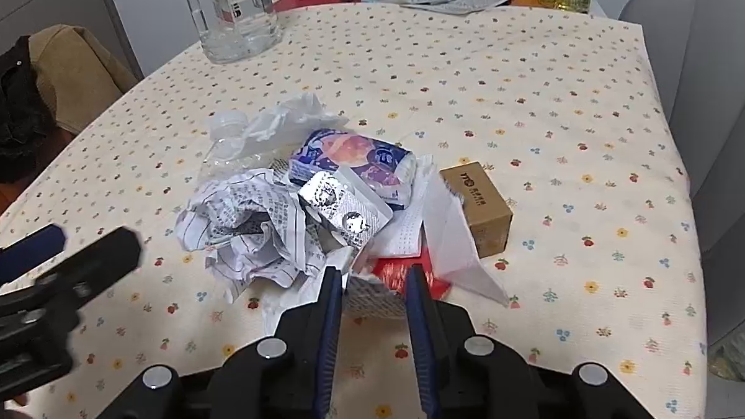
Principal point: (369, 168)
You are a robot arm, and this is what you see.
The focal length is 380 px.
- What is the camera-relative position of the silver blister pack, in inches, with the axes x right, y down, z forward?
= (-0.5, 0.5, 7.0)
